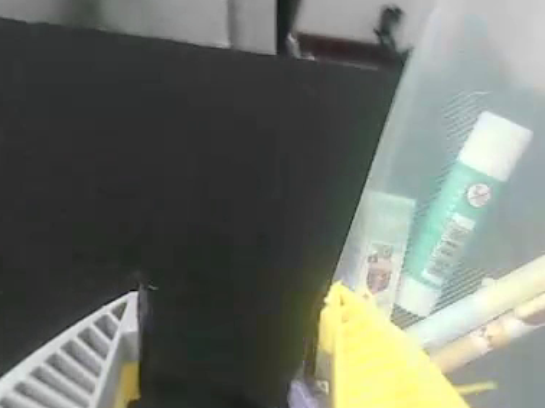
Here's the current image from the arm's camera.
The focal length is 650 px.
> is the spot at pixel (196, 166) further away than 89 centimeters from cam
A. Yes B. No
B
> camera to the spot at pixel (250, 2) longer than camera to the spot at pixel (280, 317)?
A. No B. Yes
B
> The spot at pixel (250, 2) and the spot at pixel (18, 33): distance?
A. 31.6 centimeters B. 21.6 centimeters
B
> please estimate depth for the spot at pixel (175, 369)
A. 13.6 centimeters B. 28.8 centimeters
B
> Tell me how far it is between the spot at pixel (251, 98) and the spot at pixel (280, 317).
A. 11.1 centimeters B. 6.7 centimeters C. 18.2 centimeters
C
> What is the depth value of the spot at pixel (18, 33)?
A. 91.6 centimeters B. 21.7 centimeters C. 44.6 centimeters
C
> what's the real distance the spot at pixel (64, 299) to the spot at pixel (196, 166)
A. 6.8 centimeters B. 12.2 centimeters
B
